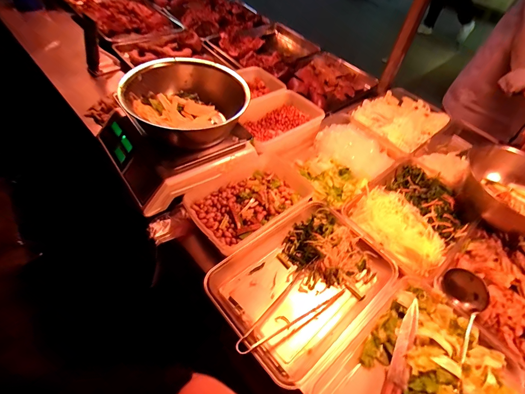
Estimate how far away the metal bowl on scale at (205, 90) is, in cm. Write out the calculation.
Edges: (117, 99), (250, 99)
True size ≈ 32.6 cm
Size in pixels = 250 − 117 = 133 px
Focal length ≈ 300 px
Distance from the camera = focal length × true size / size in pixels = 300 × 32.6 / 133 = 73.5 cm
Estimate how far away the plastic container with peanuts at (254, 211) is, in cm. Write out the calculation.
Edges: (199, 229), (293, 165)
True size ≈ 28.0 cm
Size in pixels = √((293 − 199)² + (229 − 165)²) = 114 px
Distance from the camera = focal length × true size / size in pixels = 300 × 28.0 / 114 = 73.7 cm
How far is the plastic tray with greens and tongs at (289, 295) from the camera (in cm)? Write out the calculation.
Edges: (351, 223), (237, 354)
True size ≈ 37.7 cm
Size in pixels = √((351 − 237)² + (354 − 223)²) = 174 px
Distance from the camera = focal length × true size / size in pixels = 300 × 37.7 / 174 = 65.0 cm
